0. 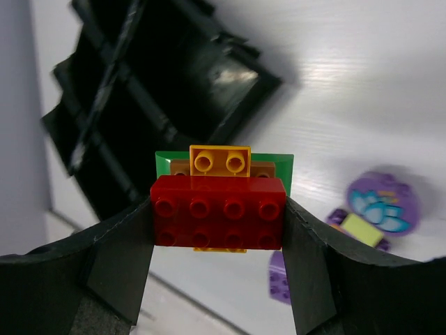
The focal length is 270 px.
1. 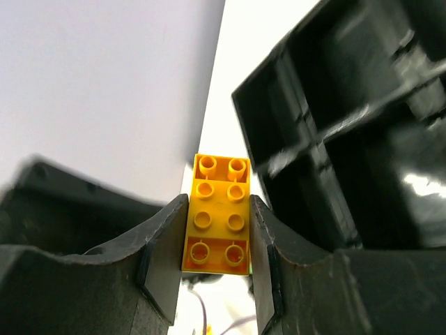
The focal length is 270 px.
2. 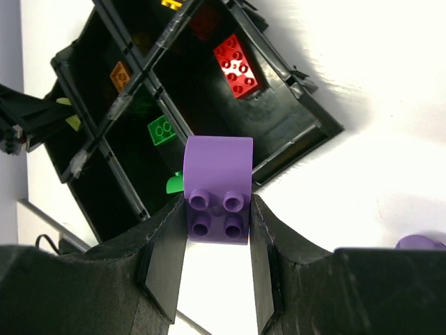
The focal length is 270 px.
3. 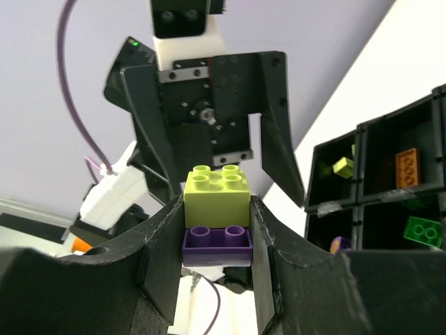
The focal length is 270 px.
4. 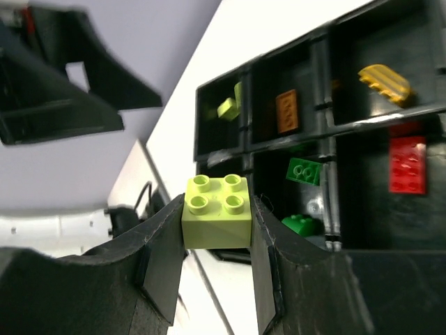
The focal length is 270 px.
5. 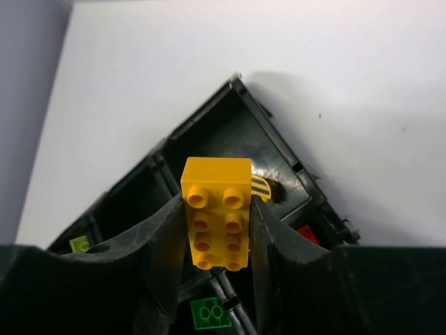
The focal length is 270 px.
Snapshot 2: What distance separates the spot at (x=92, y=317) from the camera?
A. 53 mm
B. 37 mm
A
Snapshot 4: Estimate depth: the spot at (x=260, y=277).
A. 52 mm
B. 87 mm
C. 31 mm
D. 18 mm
B
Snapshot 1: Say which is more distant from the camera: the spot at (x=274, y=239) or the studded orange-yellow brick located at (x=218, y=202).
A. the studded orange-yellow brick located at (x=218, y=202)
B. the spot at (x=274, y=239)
A
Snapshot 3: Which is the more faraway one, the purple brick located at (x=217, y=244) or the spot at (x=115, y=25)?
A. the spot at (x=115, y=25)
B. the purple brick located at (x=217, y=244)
A
